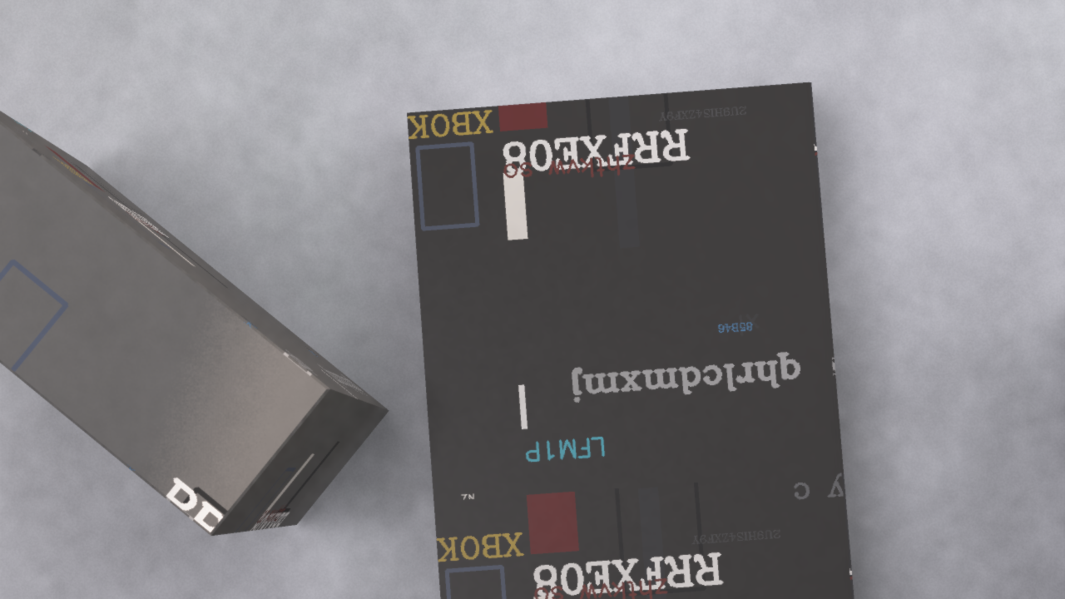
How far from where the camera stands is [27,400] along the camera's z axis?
0.964 meters

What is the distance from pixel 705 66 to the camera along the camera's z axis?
3.174ft

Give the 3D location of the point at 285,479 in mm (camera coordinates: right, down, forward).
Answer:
(-83, 60, 812)

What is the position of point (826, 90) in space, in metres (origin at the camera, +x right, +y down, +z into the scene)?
(0.117, -0.084, 0.965)

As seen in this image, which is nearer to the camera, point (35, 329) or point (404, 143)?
point (35, 329)

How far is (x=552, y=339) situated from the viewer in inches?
36.50

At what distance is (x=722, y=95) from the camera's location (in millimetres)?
933

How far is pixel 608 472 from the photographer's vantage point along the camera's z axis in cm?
92.3

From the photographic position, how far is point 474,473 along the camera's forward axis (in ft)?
3.031

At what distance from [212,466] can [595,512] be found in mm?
218

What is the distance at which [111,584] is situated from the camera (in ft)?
3.141

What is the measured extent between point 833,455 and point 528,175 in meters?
0.158

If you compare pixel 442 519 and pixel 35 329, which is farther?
pixel 442 519

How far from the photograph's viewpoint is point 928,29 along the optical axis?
966 mm

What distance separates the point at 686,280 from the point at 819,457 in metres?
0.085

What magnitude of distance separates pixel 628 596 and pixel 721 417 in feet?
0.253

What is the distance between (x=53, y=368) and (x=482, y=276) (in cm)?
22.5

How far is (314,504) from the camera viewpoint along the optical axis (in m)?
0.958

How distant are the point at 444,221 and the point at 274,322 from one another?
2.99 inches

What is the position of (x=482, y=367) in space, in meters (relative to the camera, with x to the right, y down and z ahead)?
(-0.019, 0.026, 0.927)
